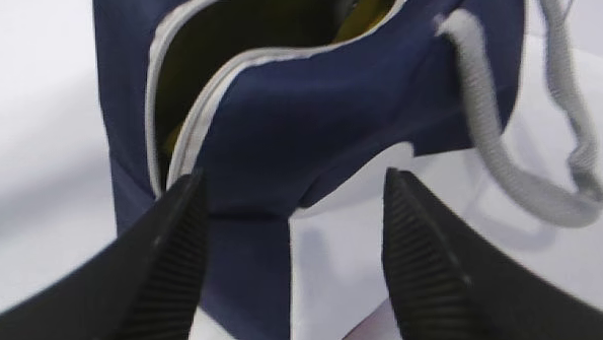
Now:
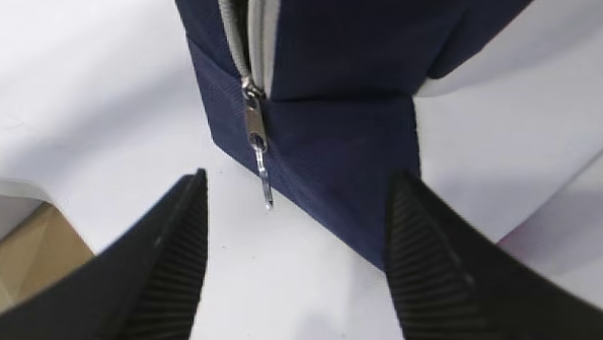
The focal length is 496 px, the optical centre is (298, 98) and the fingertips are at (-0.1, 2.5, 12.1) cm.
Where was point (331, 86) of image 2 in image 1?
[228, 210]
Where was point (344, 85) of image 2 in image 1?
[237, 209]
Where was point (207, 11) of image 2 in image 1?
[134, 146]
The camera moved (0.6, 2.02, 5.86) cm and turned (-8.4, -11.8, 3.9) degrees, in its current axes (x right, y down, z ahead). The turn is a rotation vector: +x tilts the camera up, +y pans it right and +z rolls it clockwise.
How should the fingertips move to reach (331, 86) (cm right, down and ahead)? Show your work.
Same point in image 1: (228, 210)
Lens distortion: small
Without the rotation = (228, 210) rotated by (8.4, 11.8, -3.9) degrees = (336, 136)
Disparity in y = 136 - 86 = 50 px
Pixels from centre = 136 - 98 = 38 px
Depth = (focal length · move down - pixels from centre · move ahead) / disparity = (496 · 2.02 - 38 · 5.86) / 50 = (1001.92 - 222.68) / 50 = 779.24 / 50 = 15.6 cm
Right of the camera = (x - centre x) · depth / focal length = (331 - 298) · 15.6 / 496 = 1.0 cm
Down from the camera = (y - centre y) · depth / focal length = (86 - 98) · 15.6 / 496 = -0.4 cm
Offset = (right, down, depth) - fingertips = (1.0, -0.4, 15.6) - (-0.1, 2.5, 12.1) = (1.1, -2.9, 3.5) cm
Between the fingers? no
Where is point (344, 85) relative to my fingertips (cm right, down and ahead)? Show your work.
Same point in image 1: (237, 209)
Lens distortion: small
Without the rotation = (237, 209) rotated by (8.4, 11.8, -3.9) degrees = (345, 134)
Disparity in y = 134 - 85 = 49 px
Pixels from centre = 134 - 98 = 36 px
Depth = (focal length · move down - pixels from centre · move ahead) / disparity = (496 · 2.02 - 36 · 5.86) / 49 = (1001.92 - 210.96) / 49 = 790.96 / 49 = 16.1 cm
Right of the camera = (x - centre x) · depth / focal length = (344 - 298) · 16.1 / 496 = 1.5 cm
Down from the camera = (y - centre y) · depth / focal length = (85 - 98) · 16.1 / 496 = -0.4 cm
Offset = (right, down, depth) - fingertips = (1.5, -0.4, 16.1) - (-0.1, 2.5, 12.1) = (1.6, -2.9, 4.0) cm
Between the fingers? no
